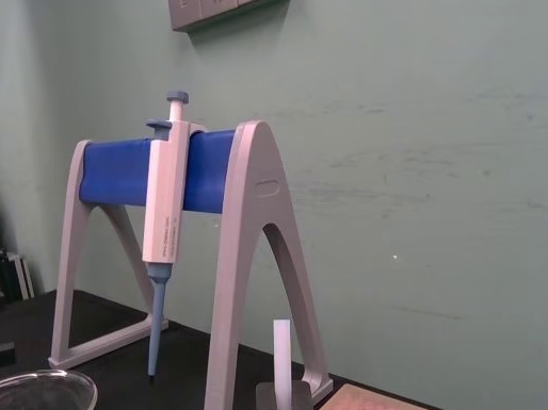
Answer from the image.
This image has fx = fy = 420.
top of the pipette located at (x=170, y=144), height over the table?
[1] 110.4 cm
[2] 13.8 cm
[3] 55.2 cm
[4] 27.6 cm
4
